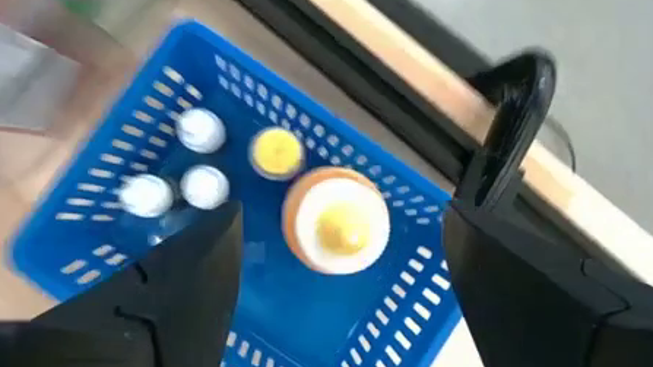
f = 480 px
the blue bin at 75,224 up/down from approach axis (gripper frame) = down 4.4 cm
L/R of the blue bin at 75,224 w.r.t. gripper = left
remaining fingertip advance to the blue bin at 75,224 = 7.7 cm
